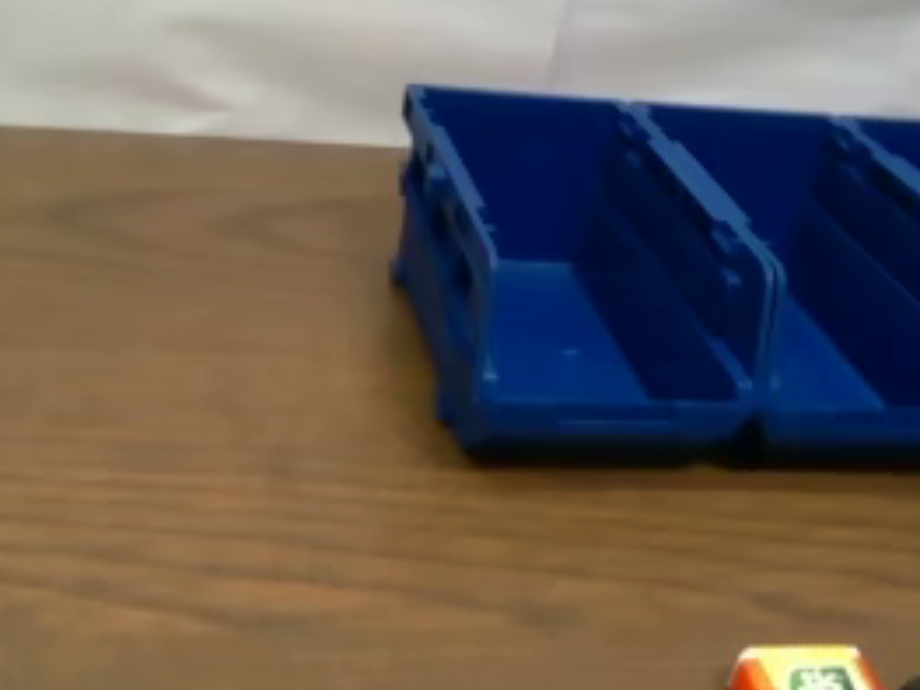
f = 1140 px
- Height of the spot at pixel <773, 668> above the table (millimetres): 15
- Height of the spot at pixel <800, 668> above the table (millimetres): 16
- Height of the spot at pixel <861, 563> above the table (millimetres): 0
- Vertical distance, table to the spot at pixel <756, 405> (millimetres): 38
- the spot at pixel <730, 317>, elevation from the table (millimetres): 55
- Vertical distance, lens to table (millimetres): 247
